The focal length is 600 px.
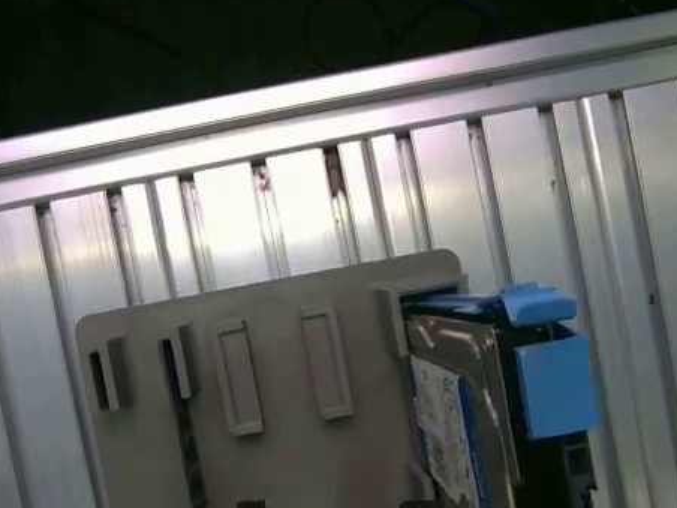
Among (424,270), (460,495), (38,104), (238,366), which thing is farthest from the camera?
(38,104)

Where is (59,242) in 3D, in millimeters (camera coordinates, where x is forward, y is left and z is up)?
(315, 152, 7)

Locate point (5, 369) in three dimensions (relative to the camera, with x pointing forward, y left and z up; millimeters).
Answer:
(309, 183, -63)

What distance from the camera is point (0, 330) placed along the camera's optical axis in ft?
1.02

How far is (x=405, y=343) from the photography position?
0.928 feet

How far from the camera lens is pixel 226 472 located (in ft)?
1.00

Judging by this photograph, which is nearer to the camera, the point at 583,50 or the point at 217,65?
the point at 583,50

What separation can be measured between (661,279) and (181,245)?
265mm

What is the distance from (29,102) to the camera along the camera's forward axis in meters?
1.15

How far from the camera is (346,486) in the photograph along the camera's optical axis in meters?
0.31

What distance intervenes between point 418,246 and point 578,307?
96 mm

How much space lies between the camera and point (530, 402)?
166mm

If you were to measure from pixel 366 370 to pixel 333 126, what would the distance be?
0.13 metres

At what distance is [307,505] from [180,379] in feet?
0.32

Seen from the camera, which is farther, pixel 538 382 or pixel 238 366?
pixel 238 366

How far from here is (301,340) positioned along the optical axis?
312 mm

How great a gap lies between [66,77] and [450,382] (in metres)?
1.16

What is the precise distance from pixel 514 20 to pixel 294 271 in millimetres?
1073

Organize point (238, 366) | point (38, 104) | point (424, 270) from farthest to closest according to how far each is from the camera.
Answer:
point (38, 104) > point (424, 270) > point (238, 366)

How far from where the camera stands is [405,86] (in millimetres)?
335

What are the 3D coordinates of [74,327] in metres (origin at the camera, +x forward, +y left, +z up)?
(0.313, 0.144, -0.040)

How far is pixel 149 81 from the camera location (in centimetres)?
116.5
